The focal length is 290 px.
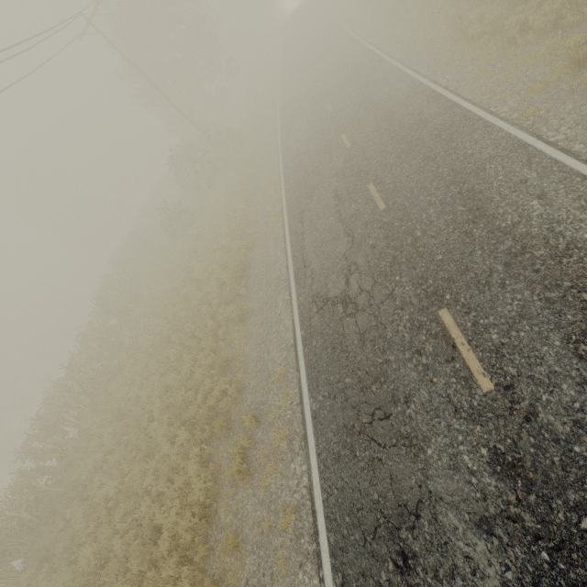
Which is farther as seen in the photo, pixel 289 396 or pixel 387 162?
pixel 387 162

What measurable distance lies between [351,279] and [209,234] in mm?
12118

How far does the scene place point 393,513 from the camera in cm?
477

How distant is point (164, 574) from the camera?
6.88 metres

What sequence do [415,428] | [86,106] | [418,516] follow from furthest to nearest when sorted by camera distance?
[86,106] > [415,428] > [418,516]

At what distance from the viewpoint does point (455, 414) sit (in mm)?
4938

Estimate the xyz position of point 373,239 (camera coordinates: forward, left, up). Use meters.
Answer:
(8.45, -2.31, 1.54)

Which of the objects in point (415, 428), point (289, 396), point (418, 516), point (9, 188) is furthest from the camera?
point (9, 188)

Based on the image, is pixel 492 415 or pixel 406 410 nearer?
pixel 492 415

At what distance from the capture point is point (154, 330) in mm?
15164

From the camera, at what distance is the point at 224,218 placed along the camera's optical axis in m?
17.7

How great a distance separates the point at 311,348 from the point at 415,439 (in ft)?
11.1

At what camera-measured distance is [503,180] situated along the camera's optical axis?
6.89 metres

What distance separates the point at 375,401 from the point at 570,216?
5112 mm

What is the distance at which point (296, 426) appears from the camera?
6.99 m

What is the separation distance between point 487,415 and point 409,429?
1270mm

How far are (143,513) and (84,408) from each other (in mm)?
9087

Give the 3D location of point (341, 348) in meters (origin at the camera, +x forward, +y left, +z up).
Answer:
(7.17, -1.18, -1.33)

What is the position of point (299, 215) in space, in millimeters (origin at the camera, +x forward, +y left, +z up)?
(12086, -245, 3229)

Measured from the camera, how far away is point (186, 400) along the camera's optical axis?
33.7 feet

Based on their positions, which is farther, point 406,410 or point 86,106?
point 86,106

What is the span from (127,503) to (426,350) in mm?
9576

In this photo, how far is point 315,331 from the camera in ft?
26.3
